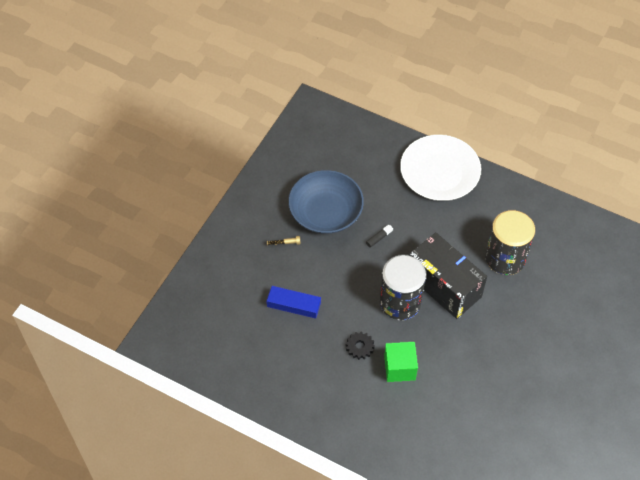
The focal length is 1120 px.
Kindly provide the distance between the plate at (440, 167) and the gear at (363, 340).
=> around 0.41 meters
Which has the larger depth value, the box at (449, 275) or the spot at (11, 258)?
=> the spot at (11, 258)
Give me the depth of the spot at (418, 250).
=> around 1.97 meters
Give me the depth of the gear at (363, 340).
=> around 1.96 meters
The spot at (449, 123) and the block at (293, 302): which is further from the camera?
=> the spot at (449, 123)
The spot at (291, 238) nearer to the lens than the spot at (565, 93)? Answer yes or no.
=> yes
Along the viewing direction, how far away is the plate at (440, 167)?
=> around 2.16 meters
